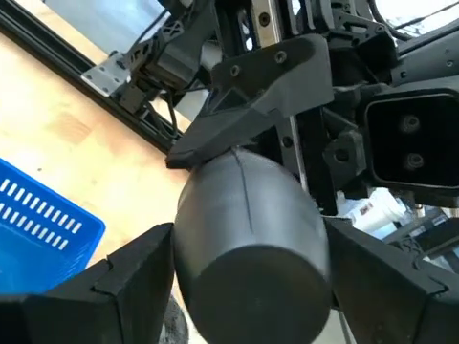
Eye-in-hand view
Is the blue tray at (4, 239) positioned to the left or right of the gripper in this frame? Answer: From what I can see, left.
Tell me whether the blue tray is above or below the gripper axis in the wrist view, and how far. Answer: Should be 4 in down.
How far should I advance the hand so its fingertips are level with the blue tray? Answer: The blue tray: 5 in.
